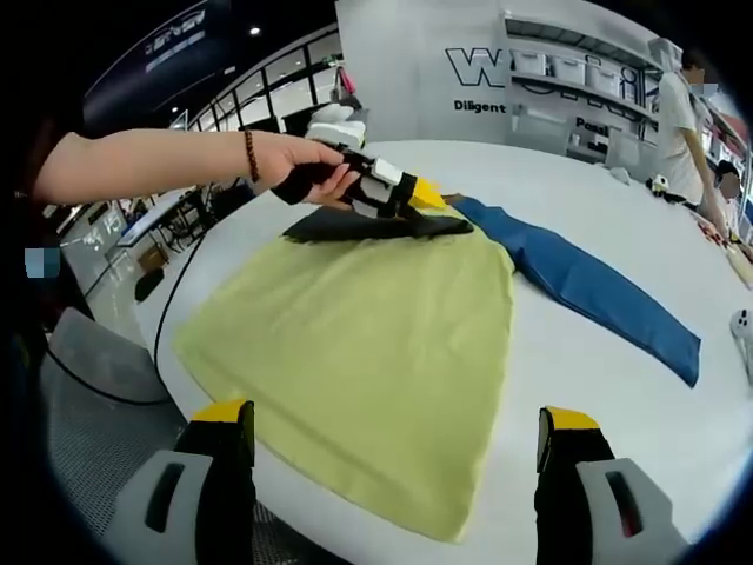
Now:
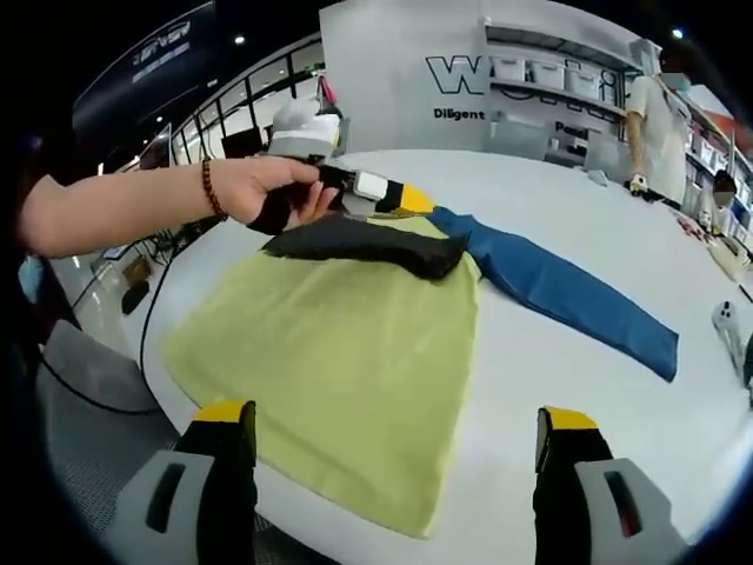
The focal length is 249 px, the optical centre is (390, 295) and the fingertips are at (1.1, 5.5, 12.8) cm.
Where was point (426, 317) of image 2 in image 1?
[458, 309]
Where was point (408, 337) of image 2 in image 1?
[439, 329]
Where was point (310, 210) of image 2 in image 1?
[331, 185]
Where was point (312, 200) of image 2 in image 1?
[335, 177]
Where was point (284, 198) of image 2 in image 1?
[307, 175]
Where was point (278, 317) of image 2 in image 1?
[300, 305]
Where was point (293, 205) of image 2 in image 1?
[315, 181]
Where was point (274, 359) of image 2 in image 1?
[295, 350]
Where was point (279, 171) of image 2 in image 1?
[309, 150]
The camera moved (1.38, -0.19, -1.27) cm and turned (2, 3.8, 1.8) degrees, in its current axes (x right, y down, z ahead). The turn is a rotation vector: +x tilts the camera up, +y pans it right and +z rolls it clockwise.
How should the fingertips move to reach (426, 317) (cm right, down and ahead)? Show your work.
In image 1: (458, 309)
Lens distortion: too large to triangulate
Depth: about 23.3 cm
Right of the camera = (x - centre x) * depth / focal length = (426 - 390) * 23.3 / 249 = 3.4 cm
Down from the camera = (y - centre y) * depth / focal length = (317 - 295) * 23.3 / 249 = 2.1 cm
Offset = (right, down, depth) - fingertips = (3.4, 2.1, 23.3) - (1.1, 5.5, 12.8) = (2.3, -3.4, 10.5) cm
Between the fingers? no
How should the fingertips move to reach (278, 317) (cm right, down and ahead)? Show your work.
In image 1: (300, 305)
Lens distortion: small
With the camera's turn undone = (300, 305) rotated by (-2, -3.8, -1.8) degrees = (281, 317)
Disparity in x = 281 - 278 = 3 px, too small to triangulate
Depth: about 25.3 cm
Right of the camera: about -12.4 cm
Down from the camera: about 2.4 cm
Offset = (right, down, depth) - fingertips = (-12.4, 2.4, 25.3) - (1.1, 5.5, 12.8) = (-13.5, -3.1, 12.5) cm
Between the fingers? no
